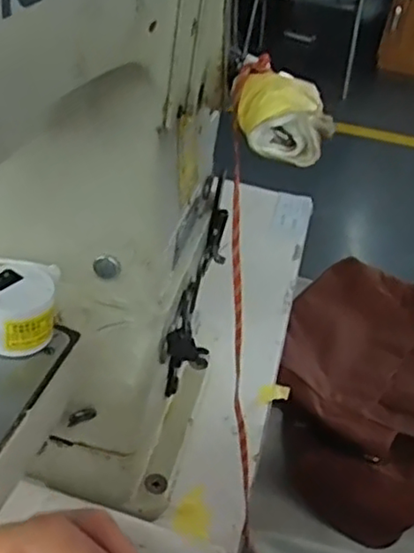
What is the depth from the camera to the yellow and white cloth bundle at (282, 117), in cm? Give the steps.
Opposite edges: (235, 76), (331, 136)
Real size across the line of sight ≈ 5.1 cm
Size in pixels = √((331 - 235)² + (136 - 76)²) = 113 px
Focal length ≈ 650 px
Distance = focal length × real size / size in pixels = 650 × 5.1 / 113 = 29.3 cm
